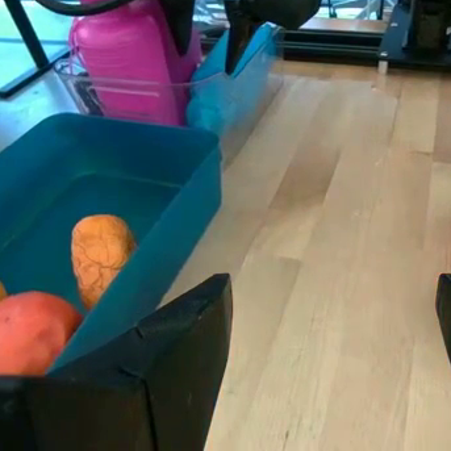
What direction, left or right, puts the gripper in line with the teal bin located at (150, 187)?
For the teal bin located at (150, 187), it's left.
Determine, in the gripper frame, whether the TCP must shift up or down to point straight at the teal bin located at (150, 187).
Go down.
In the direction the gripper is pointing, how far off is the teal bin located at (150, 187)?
Estimated 312mm.
